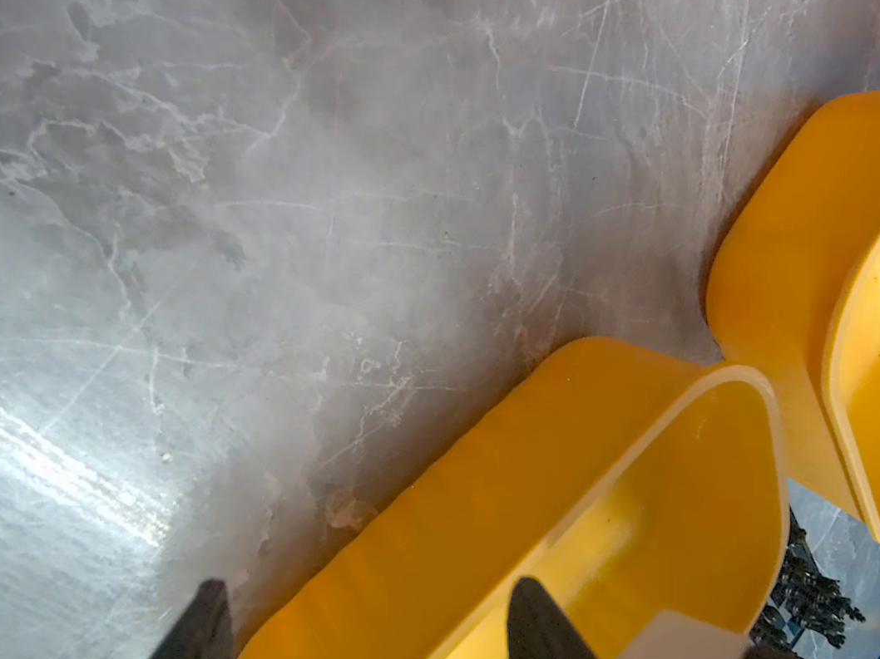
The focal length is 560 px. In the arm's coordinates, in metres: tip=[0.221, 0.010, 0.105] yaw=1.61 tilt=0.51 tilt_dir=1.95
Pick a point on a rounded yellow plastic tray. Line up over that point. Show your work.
Rounded yellow plastic tray: at (833, 315)
Spot straight below the gripper: (221, 380)
Offset right in the picture: about 0.228 m
Offset up in the picture: about 0.002 m
Picture right, in the arm's axes = (cos(yaw), sin(yaw)) = (cos(1.61), sin(1.61)) = (-0.039, 0.999)
Picture up, in the arm's axes = (-sin(yaw), cos(yaw)) = (-0.999, -0.039)
Move = offset right * picture right + offset up * picture up = 0.228 * (-0.039, 0.999) + 0.002 * (-0.999, -0.039) = (-0.011, 0.228) m
Target = tip + move = (0.221, 0.010) + (-0.011, 0.228) = (0.210, 0.238) m
Length of the move = sqrt((-0.011)^2 + 0.228^2) = 0.228 m
Lined up already (within 0.02 m)? 0.228 >= 0.02, so no
